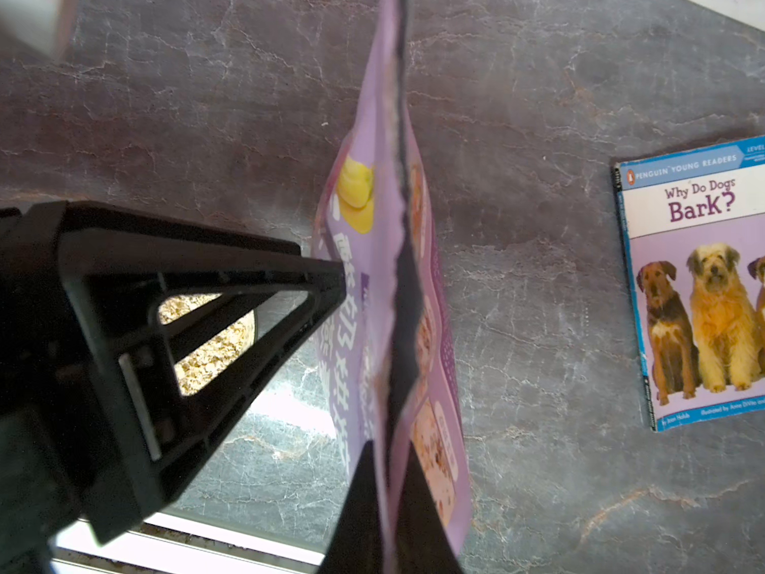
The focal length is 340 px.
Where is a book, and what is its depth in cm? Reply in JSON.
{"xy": [706, 201], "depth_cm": 30.7}
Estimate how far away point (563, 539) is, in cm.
30.3
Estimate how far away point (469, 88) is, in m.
0.293
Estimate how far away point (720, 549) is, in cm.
32.3
